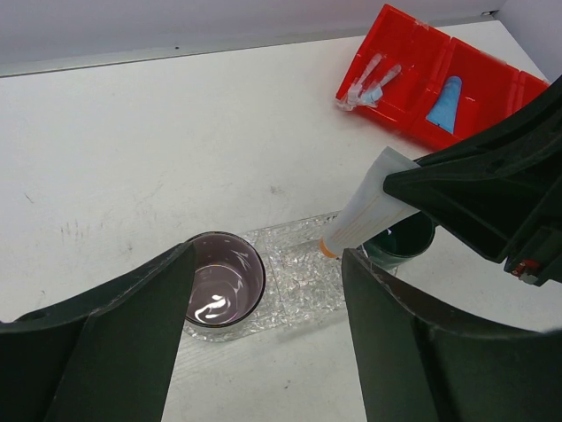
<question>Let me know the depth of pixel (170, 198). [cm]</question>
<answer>43.3</answer>
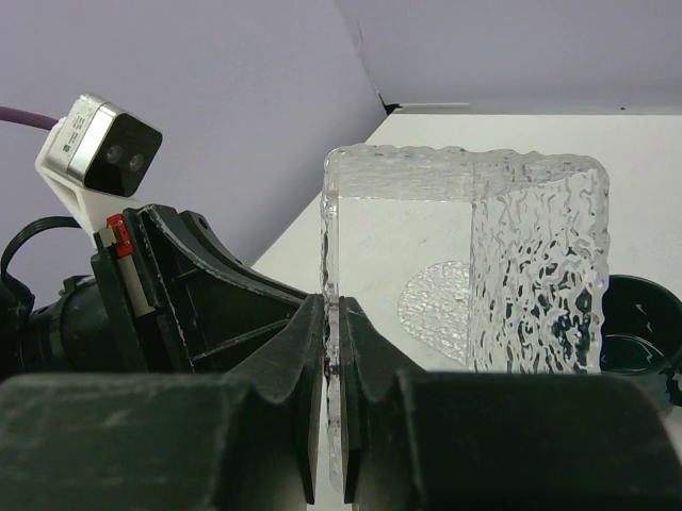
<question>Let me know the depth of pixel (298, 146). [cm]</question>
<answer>84.2</answer>
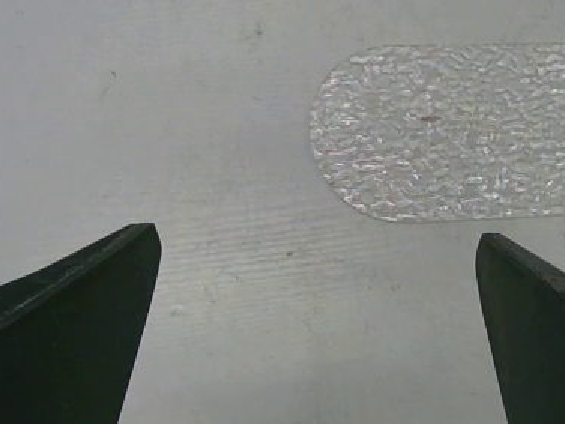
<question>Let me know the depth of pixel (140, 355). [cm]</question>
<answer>34.4</answer>
